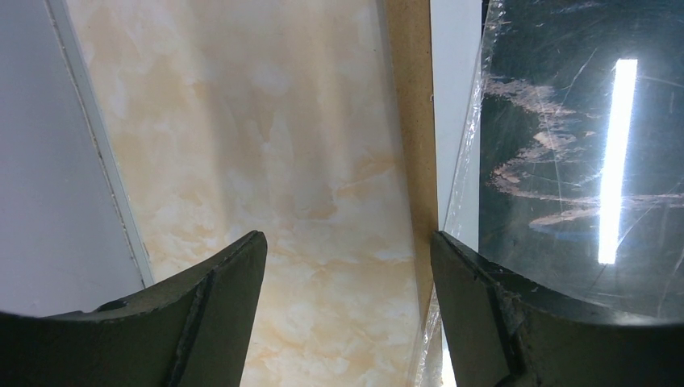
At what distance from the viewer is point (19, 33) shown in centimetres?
16.0

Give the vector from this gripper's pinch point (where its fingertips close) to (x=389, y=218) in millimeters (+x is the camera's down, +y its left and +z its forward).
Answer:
(-9, -18, 5)

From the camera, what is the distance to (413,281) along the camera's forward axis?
162 millimetres

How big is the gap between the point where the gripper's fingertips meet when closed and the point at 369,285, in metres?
0.033

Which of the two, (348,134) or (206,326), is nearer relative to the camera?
(206,326)

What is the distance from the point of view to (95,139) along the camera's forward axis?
186mm

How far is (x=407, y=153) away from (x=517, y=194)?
0.047 m

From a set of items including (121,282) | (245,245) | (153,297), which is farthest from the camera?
(121,282)

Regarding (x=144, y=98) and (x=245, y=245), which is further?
(x=144, y=98)

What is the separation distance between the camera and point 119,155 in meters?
0.170

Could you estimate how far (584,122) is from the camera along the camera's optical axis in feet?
0.410

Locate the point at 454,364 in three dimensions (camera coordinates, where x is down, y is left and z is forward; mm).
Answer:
(58, -36, 118)

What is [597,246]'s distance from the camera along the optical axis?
0.139m

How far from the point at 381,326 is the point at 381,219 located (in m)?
0.059

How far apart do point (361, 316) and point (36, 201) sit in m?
0.182

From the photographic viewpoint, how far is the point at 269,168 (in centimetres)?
15.7

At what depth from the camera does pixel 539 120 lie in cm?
12.8

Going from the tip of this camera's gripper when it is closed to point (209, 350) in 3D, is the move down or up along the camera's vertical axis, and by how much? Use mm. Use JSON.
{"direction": "down", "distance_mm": 22}

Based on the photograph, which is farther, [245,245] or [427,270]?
[427,270]

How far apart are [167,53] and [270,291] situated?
0.121m

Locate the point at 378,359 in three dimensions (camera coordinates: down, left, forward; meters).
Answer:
(0.088, -0.016, 0.183)

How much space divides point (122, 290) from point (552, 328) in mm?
267

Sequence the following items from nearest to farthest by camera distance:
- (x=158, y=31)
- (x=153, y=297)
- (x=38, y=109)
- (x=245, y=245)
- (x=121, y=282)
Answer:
(x=153, y=297), (x=245, y=245), (x=158, y=31), (x=38, y=109), (x=121, y=282)

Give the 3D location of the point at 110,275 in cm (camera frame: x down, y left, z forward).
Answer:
(5.4, 15.7, 22.9)

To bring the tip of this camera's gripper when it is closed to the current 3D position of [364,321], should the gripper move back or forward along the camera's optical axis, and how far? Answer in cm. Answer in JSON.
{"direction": "forward", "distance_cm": 2.7}

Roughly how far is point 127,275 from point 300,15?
216 millimetres

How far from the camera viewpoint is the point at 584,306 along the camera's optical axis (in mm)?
72
